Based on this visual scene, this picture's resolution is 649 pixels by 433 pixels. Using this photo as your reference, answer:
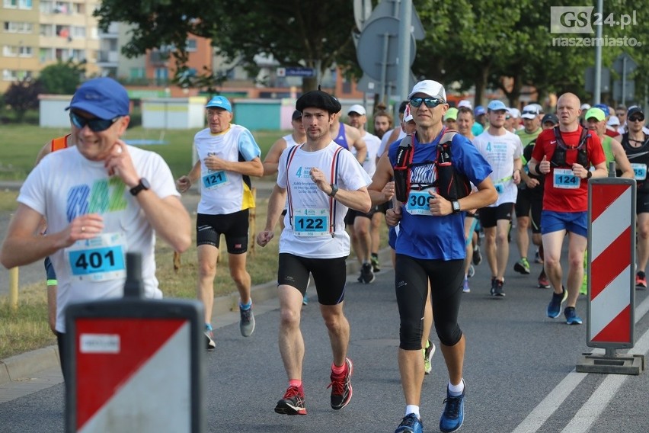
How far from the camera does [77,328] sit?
3365 mm

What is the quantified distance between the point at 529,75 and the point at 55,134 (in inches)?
1294

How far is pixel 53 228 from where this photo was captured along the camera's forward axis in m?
4.59

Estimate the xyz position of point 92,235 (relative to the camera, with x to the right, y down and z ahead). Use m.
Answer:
(-0.81, 0.07, 4.25)

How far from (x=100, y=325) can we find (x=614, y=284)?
5990mm

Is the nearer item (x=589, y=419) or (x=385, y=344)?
(x=589, y=419)

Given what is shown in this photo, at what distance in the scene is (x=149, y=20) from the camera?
2977cm

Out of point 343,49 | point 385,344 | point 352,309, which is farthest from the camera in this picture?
point 343,49

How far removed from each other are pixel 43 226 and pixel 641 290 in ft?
27.7

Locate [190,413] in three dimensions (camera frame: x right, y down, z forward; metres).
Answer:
(-0.37, 0.54, 3.32)

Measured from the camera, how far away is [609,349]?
8617 millimetres

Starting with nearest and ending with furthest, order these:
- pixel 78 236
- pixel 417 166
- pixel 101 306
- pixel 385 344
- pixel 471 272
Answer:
pixel 101 306 < pixel 78 236 < pixel 417 166 < pixel 385 344 < pixel 471 272

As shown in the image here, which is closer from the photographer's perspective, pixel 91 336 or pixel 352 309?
pixel 91 336

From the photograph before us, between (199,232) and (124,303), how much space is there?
628 centimetres

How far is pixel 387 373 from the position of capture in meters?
8.51

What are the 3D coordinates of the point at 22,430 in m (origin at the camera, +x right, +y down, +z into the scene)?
(-1.67, 1.18, 6.73)

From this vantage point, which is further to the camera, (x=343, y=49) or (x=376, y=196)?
(x=343, y=49)

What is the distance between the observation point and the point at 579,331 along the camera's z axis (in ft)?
33.9

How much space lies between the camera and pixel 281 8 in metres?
28.9

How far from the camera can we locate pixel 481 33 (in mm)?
32094

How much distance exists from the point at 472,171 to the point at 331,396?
66.9 inches

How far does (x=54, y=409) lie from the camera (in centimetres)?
726

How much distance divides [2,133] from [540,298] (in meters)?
64.4
